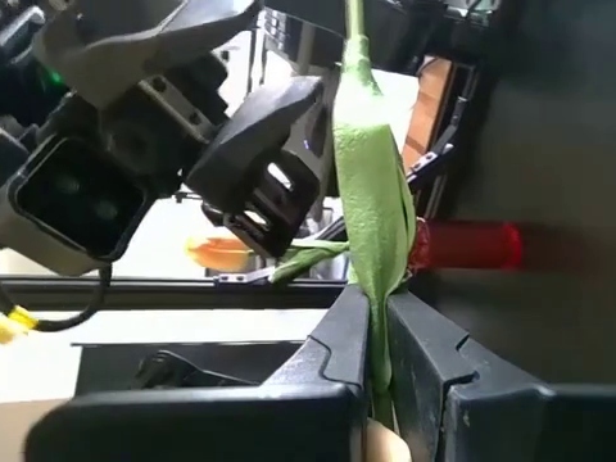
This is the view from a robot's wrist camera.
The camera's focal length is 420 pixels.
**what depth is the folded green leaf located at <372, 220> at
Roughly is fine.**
The folded green leaf located at <372, 220> sits about 10 cm away.

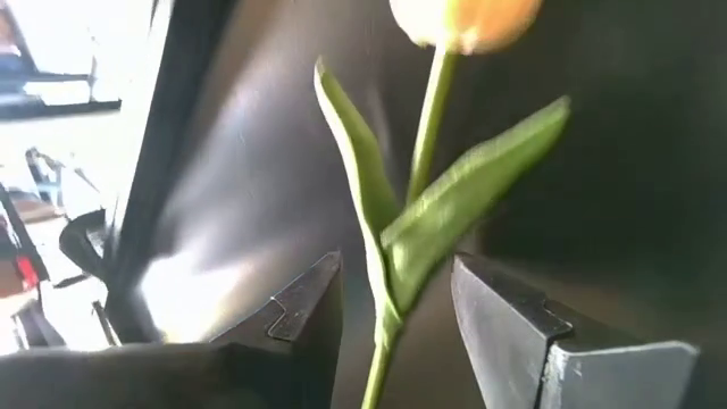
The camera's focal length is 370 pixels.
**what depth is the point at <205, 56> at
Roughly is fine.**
The point at <205, 56> sits about 18 cm away.

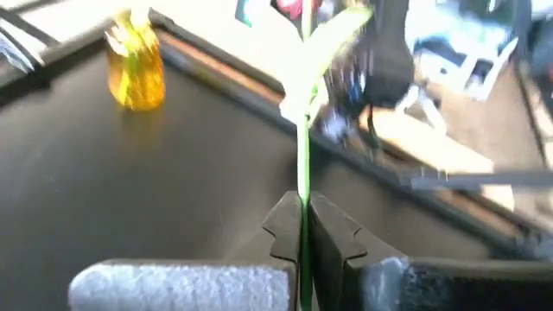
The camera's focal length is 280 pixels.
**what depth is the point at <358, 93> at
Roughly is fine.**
The point at <358, 93> sits about 34 cm away.

